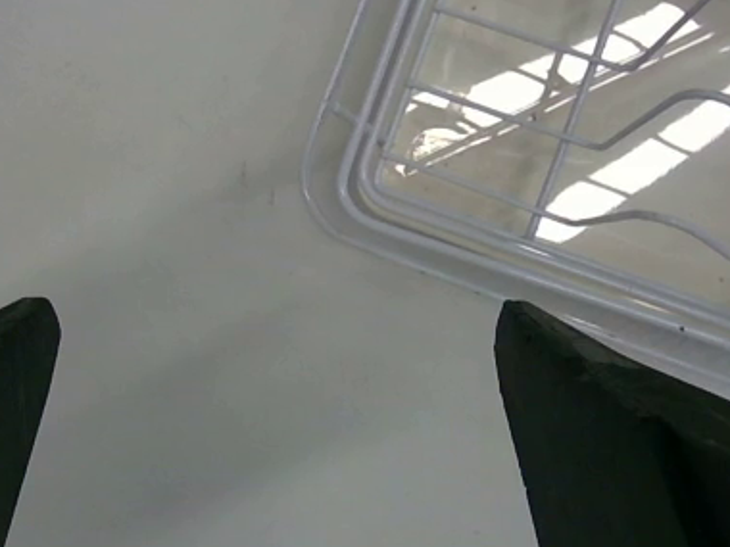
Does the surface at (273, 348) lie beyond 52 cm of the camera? No.
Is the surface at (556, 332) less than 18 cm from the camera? Yes.
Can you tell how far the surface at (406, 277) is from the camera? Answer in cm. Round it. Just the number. 34
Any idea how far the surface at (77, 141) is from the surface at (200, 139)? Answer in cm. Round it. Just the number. 6
